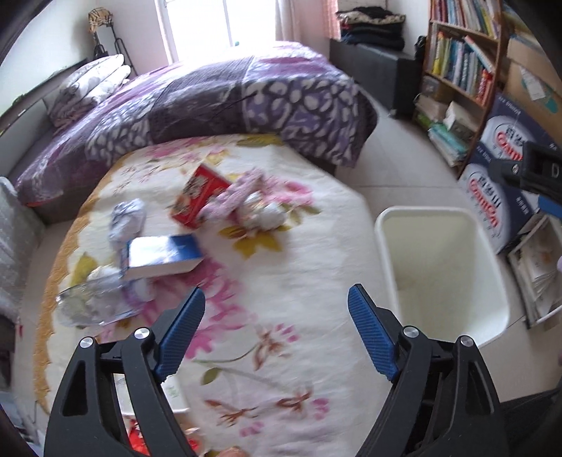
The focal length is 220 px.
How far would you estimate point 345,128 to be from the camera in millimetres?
434

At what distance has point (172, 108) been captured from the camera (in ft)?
1.41

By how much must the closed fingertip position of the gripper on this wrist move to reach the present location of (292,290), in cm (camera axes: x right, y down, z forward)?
(1.7, 2.9, 10.1)

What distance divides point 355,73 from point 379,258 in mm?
1680

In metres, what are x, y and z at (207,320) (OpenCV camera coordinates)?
(-0.077, 0.097, 0.217)

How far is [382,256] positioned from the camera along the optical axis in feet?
0.80

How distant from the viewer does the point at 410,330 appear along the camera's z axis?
2.68 inches

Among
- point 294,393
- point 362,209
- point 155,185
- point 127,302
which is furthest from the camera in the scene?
point 155,185

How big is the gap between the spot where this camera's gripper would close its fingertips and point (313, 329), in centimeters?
10.6

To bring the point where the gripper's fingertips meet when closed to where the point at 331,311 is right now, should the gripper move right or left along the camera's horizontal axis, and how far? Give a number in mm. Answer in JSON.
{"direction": "right", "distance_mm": 59}

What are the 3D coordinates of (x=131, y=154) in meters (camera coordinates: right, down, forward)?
(-0.396, -0.212, 0.465)

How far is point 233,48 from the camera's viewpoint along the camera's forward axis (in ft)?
3.70

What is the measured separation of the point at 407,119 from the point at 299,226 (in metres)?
1.23

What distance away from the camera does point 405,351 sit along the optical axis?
6.2 cm

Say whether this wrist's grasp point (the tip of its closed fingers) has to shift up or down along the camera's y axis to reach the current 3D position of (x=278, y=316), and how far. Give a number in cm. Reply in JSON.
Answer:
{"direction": "down", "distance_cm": 5.3}

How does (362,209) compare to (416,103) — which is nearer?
(362,209)

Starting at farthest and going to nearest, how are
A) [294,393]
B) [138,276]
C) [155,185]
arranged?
[155,185] > [138,276] > [294,393]

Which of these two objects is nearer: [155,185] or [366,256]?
[366,256]

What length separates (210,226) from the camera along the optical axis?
292 mm

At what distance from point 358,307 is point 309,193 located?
0.809 ft

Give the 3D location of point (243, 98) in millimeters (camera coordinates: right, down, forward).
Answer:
(-76, -310, 426)

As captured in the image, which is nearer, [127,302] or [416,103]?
[127,302]

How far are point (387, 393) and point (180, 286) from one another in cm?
26.6

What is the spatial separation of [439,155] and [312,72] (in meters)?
0.77

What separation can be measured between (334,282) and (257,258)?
9.5 centimetres

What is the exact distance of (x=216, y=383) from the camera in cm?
17.6

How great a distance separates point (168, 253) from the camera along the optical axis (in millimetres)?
233
